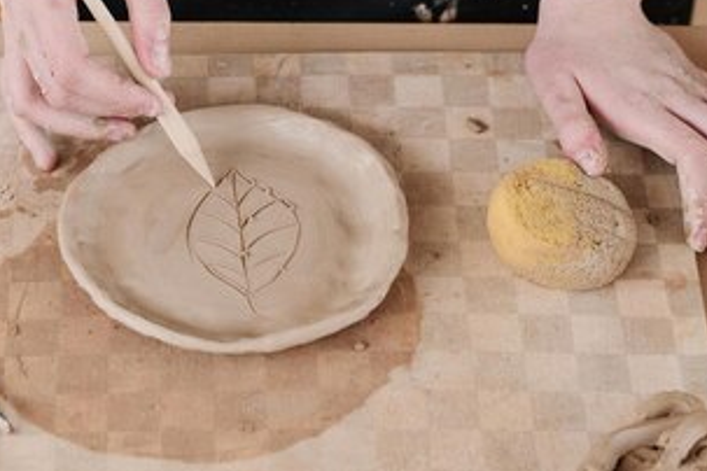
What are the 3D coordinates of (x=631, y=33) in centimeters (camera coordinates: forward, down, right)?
(127, -17, 23)

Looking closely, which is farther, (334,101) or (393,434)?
(334,101)

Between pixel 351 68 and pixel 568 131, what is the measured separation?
190 mm

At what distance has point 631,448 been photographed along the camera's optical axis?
1021mm

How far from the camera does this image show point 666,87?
4.01 feet

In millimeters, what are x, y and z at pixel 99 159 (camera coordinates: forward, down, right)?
(1157, -59, -197)

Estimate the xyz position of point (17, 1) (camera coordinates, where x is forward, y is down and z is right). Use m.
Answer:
(1.19, -0.19, -0.27)

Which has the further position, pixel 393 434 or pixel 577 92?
pixel 577 92

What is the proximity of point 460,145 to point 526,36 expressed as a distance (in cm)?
15

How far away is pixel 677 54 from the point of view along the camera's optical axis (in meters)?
1.26

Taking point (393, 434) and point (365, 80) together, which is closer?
point (393, 434)

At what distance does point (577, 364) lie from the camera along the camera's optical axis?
3.57ft

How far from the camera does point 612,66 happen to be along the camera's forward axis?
4.08ft

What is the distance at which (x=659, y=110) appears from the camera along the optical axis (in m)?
1.21

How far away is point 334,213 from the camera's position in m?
1.16

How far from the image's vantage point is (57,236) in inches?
44.1

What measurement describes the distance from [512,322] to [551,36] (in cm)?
29

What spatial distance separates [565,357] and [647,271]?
0.36 feet

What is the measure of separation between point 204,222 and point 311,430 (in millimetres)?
196

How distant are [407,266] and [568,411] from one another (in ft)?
0.54

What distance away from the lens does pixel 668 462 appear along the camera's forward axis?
0.99 meters
